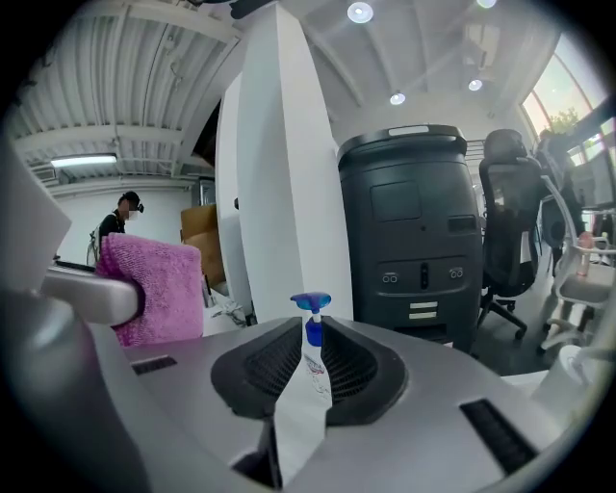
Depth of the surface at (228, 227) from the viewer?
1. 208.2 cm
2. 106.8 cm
2.

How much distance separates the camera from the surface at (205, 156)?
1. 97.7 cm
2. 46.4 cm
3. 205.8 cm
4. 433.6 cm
3.

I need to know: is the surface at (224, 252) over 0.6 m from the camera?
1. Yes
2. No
1.

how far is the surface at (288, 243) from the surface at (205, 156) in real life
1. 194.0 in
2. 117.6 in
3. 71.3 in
2.

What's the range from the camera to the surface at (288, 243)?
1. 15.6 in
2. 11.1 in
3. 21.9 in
2.

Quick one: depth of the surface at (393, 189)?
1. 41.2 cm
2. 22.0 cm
1.

